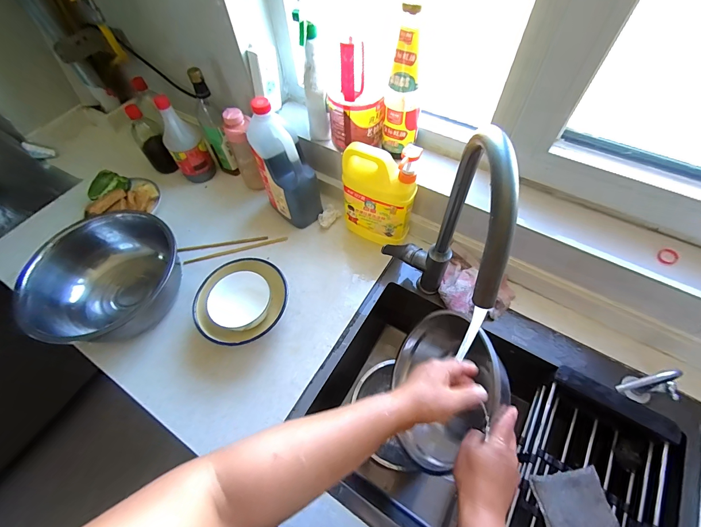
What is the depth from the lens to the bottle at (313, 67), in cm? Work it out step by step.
Edge pixels: (298, 9), (317, 141)
Real span across the line of sight ≈ 25.7 cm
Span in the image = √((317 − 298)² + (141 − 9)²) = 133 px
Focal length ≈ 320 px
Distance = focal length × real span ÷ span in the image = 320 × 25.7 ÷ 133 = 61.8 cm
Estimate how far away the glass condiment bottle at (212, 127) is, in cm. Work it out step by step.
Edge pixels: (195, 67), (226, 172)
Real span across the line of sight ≈ 26.2 cm
Span in the image = √((226 − 195)² + (172 − 67)²) = 109 px
Distance = focal length × real span ÷ span in the image = 320 × 26.2 ÷ 109 = 76.9 cm
